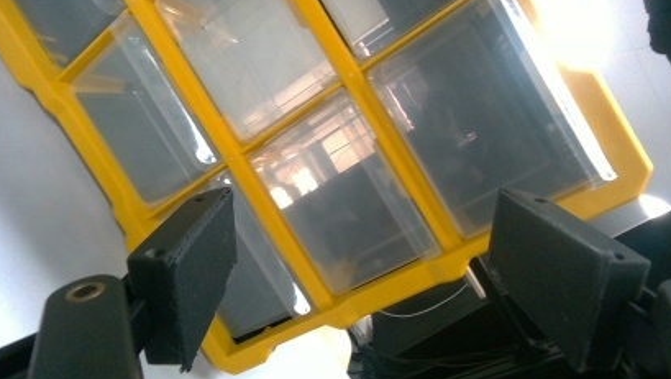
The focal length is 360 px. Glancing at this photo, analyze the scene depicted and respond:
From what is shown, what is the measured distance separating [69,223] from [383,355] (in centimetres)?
160.2

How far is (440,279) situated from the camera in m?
0.217

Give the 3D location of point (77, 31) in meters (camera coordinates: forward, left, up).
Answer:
(0.252, 0.185, 0.113)

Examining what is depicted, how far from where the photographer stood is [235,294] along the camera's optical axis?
0.874 feet

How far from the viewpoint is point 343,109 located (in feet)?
0.710

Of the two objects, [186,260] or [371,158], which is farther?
[371,158]

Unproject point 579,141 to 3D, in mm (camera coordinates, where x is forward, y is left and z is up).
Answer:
(177, -121, 24)

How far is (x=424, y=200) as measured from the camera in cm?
21.2

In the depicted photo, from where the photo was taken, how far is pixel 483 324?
1315 millimetres

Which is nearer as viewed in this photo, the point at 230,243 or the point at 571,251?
the point at 571,251

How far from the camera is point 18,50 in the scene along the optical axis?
0.248 meters

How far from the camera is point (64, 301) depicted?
0.193 ft

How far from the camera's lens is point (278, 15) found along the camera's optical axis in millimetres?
217

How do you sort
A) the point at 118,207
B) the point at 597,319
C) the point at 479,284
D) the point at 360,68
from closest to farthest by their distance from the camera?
the point at 597,319 < the point at 360,68 < the point at 118,207 < the point at 479,284

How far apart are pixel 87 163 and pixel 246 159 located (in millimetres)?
127

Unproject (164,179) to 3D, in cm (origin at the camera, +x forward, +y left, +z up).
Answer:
(26.1, 12.6, 0.7)

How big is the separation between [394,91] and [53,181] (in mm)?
239

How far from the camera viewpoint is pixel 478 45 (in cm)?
18.9

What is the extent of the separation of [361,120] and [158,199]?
6.49 inches

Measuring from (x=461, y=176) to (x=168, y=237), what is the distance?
0.558 ft

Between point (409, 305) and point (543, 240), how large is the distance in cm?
183.0

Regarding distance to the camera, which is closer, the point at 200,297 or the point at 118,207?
the point at 200,297

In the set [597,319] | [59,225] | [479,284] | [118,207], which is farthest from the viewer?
[479,284]
